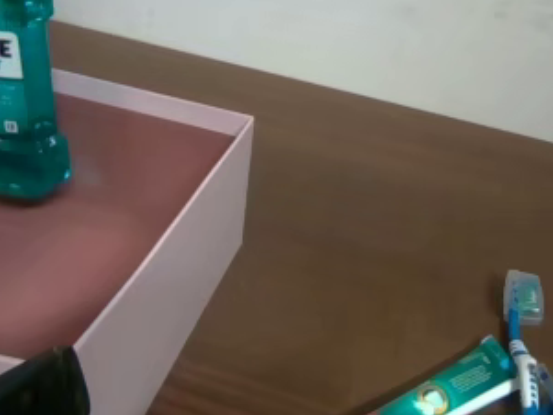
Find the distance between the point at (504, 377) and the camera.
It's 30.9 centimetres away.
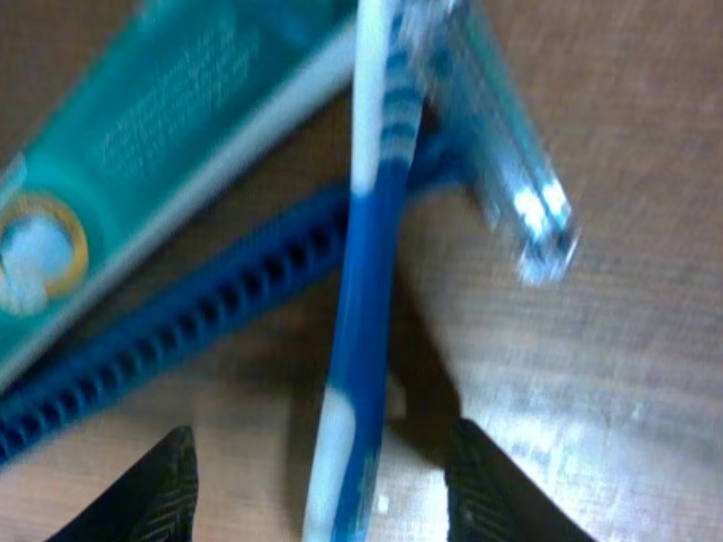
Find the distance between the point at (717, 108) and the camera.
It's 9.4 centimetres away.
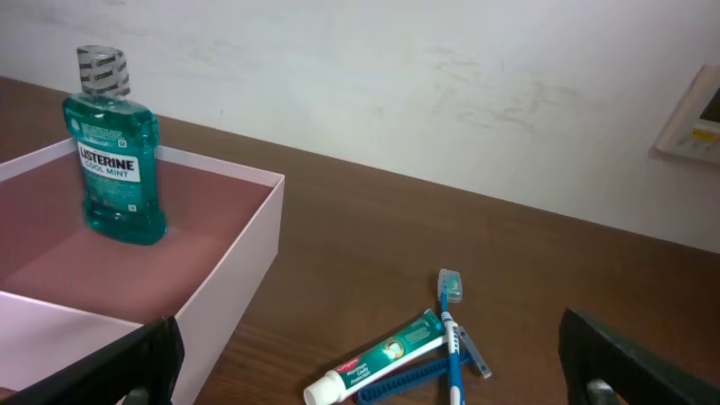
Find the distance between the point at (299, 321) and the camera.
It's 31.6 centimetres away.
